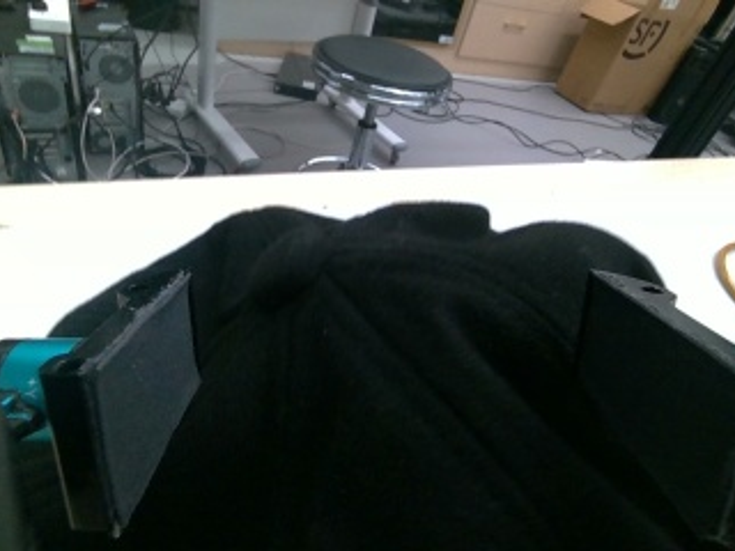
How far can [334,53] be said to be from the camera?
1053 millimetres

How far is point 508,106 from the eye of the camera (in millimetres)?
2607

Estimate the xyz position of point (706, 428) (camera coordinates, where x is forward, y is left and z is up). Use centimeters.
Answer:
(7.2, -4.7, -2.1)

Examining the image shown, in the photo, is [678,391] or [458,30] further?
[458,30]

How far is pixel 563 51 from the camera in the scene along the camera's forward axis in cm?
293.3

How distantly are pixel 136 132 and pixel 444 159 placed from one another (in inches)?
43.05

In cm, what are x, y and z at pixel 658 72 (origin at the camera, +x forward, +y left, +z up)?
(279.7, -158.0, 110.9)

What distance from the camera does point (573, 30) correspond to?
285.9cm

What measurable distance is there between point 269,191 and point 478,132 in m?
2.06

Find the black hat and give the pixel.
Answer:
[403, 379]

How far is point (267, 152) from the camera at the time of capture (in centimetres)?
165.4

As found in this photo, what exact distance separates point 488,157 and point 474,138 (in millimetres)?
164

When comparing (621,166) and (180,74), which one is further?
(180,74)

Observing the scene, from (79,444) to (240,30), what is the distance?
1.75m

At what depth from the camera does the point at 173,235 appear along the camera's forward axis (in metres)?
0.27

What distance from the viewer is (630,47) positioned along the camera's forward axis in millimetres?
2627

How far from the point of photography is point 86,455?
6.2 cm

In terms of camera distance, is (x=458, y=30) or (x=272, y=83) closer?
(x=272, y=83)
